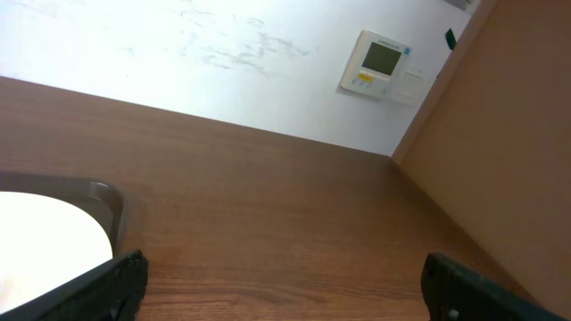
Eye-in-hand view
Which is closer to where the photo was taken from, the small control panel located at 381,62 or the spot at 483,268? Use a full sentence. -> Of the spot at 483,268 and the small control panel located at 381,62, the one nearer the lens is the spot at 483,268.
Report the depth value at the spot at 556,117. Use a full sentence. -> The spot at 556,117 appears at a camera distance of 47.3 centimetres.
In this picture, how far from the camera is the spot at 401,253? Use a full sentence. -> The spot at 401,253 has a depth from the camera of 42.9 centimetres.
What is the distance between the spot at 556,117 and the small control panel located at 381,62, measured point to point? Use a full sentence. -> In the real scene, the spot at 556,117 and the small control panel located at 381,62 are separated by 32.0 centimetres, point to point.
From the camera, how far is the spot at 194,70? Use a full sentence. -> Relative to the camera, the spot at 194,70 sits at a depth of 55.7 centimetres.
